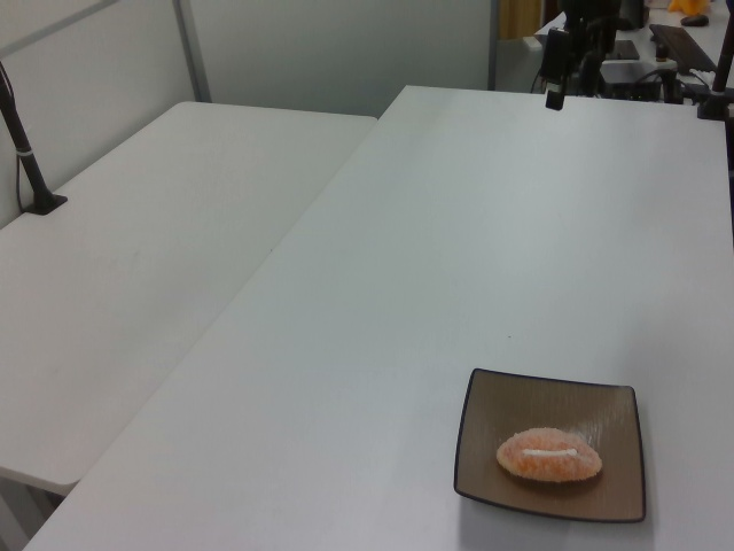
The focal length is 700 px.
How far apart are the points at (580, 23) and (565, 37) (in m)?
0.04
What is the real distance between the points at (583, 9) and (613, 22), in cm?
9.9
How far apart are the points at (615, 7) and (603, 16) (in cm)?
1.8
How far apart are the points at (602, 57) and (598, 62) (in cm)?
1.0
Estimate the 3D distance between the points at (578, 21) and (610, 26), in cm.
9.3
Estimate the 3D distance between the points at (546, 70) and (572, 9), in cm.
7.5
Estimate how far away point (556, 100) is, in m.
0.89
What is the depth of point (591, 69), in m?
0.95
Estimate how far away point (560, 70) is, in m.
0.85
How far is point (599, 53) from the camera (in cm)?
91.6
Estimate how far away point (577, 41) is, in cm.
85.9
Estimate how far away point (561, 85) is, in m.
0.88
